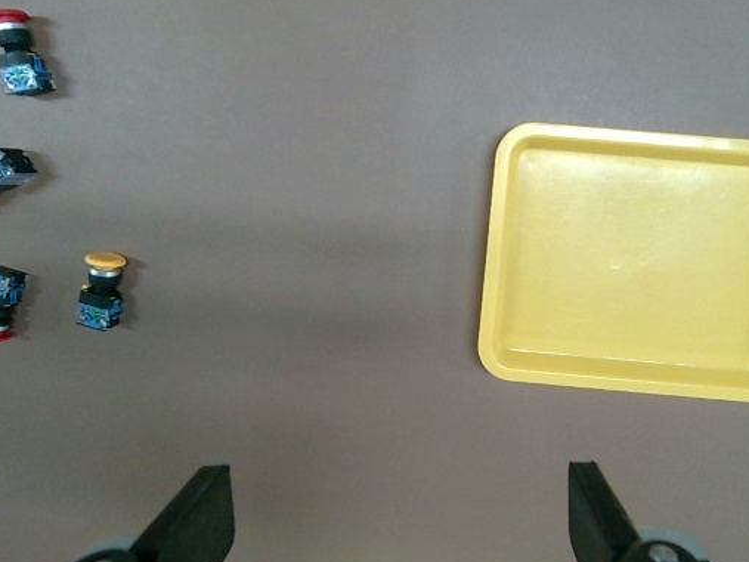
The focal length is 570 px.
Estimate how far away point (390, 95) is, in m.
0.579
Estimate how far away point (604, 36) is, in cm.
55.8
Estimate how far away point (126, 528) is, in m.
0.683
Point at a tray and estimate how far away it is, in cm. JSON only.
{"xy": [653, 262], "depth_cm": 59.6}
